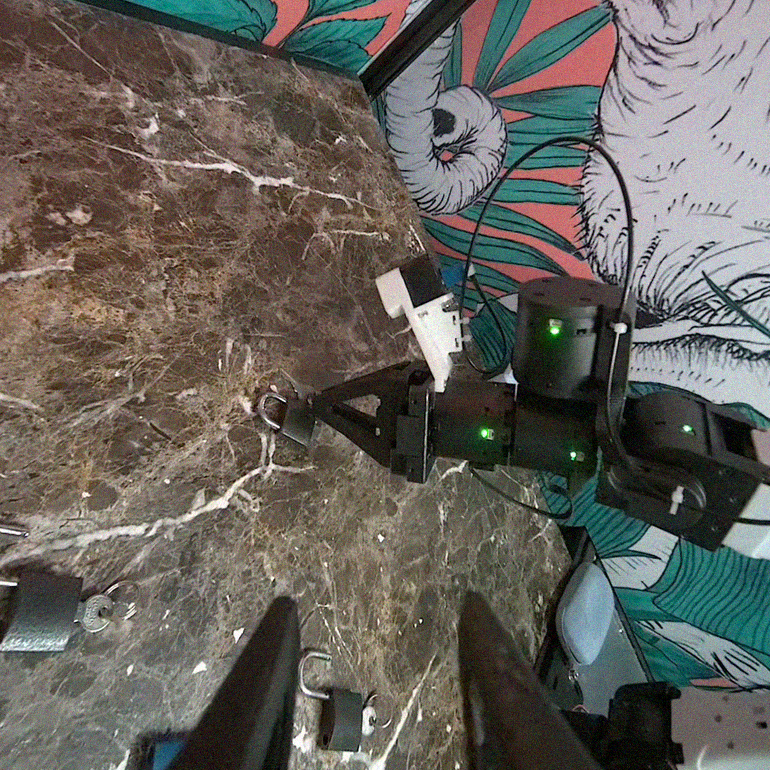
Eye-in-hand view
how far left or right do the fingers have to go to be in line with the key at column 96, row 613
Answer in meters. Left 0.144 metres
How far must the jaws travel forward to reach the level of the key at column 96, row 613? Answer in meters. Roughly 0.103 metres
